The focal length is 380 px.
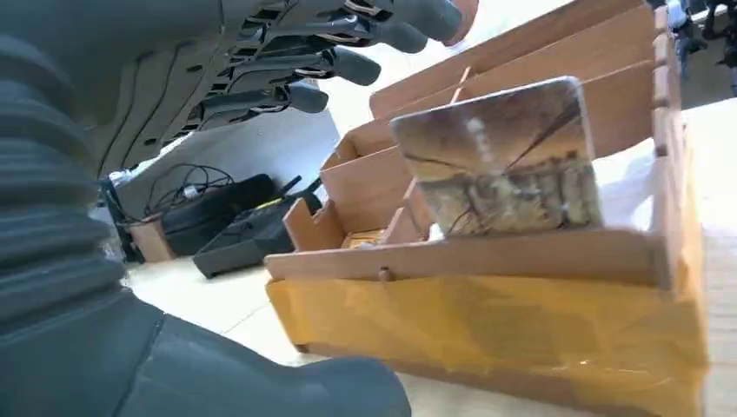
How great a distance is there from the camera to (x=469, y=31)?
30.86 inches

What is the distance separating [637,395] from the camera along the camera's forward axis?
118mm

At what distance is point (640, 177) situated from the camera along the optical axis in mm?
127

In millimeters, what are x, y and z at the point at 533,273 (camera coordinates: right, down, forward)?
(54, 20, 122)

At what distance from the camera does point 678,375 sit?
4.26 inches

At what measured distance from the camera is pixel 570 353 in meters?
0.125

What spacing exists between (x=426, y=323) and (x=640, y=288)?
81 mm

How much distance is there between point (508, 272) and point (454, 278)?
0.021m

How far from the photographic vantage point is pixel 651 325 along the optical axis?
106 millimetres

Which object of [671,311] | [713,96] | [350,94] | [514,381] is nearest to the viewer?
[671,311]

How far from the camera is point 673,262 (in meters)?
0.099

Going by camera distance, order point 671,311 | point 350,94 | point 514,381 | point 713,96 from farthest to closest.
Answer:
point 713,96
point 350,94
point 514,381
point 671,311

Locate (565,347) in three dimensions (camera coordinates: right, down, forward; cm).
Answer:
(6.6, 4.6, 12.6)

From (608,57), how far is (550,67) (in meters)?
0.027

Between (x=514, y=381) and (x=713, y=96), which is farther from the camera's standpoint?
(x=713, y=96)

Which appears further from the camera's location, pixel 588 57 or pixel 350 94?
pixel 350 94

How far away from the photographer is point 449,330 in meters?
0.154

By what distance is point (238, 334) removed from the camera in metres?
0.314

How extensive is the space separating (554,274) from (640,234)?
0.089 feet

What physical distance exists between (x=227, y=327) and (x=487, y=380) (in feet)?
0.849

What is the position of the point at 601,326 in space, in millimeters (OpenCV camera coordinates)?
(72, 35, 115)

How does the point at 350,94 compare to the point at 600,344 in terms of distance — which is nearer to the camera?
the point at 600,344
